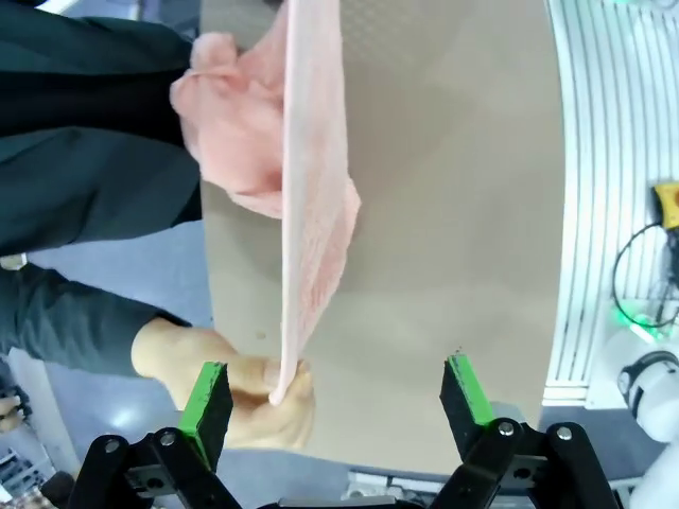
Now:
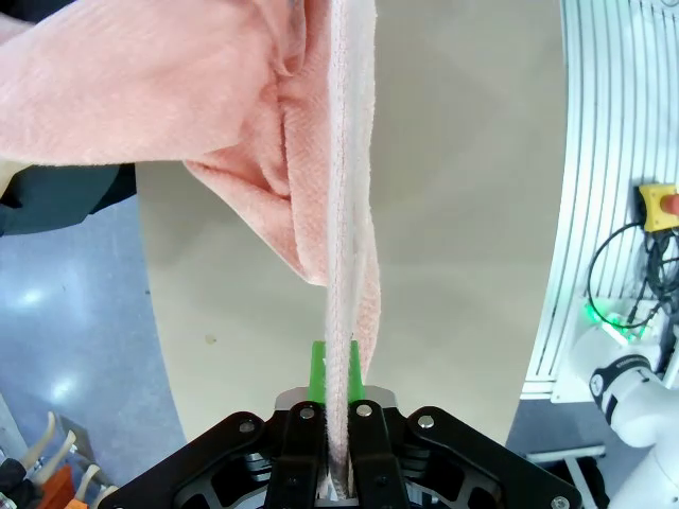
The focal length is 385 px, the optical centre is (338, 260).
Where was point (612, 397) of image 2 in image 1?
[638, 388]
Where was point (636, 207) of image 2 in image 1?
[654, 207]
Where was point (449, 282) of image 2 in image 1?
[468, 277]
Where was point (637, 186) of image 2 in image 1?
[653, 186]
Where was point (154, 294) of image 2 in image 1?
[214, 294]
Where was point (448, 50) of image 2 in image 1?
[452, 74]
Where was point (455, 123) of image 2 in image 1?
[463, 136]
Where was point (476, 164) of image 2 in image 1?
[484, 170]
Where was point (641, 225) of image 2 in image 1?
[660, 224]
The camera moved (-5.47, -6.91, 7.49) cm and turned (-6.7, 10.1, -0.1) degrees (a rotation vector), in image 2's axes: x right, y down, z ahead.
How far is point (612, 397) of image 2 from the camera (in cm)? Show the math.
Match in image 1: (638, 388)
Lens distortion: too large to triangulate
Depth ≈ 48.9 cm
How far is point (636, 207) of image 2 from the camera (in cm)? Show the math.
Match in image 1: (654, 207)
Lens distortion: too large to triangulate
Depth ≈ 56.0 cm
